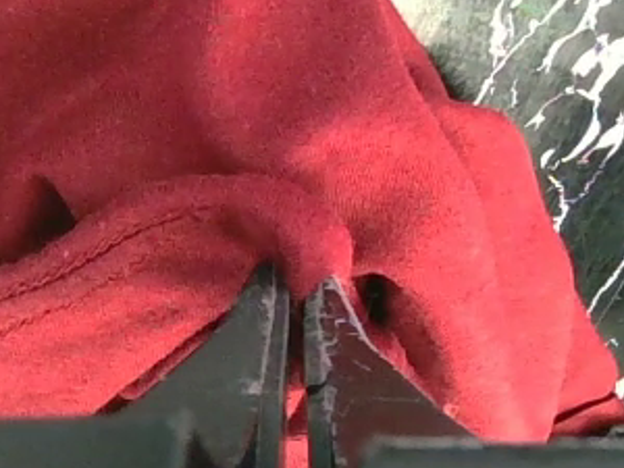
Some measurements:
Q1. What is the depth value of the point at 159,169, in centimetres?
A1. 14.7 centimetres.

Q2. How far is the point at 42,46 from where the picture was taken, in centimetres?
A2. 14.0 centimetres.

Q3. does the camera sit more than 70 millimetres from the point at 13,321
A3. Yes.

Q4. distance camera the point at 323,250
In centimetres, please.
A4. 13.8 centimetres.

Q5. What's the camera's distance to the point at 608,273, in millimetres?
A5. 292 millimetres.

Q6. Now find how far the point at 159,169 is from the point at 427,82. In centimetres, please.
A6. 7.5 centimetres.

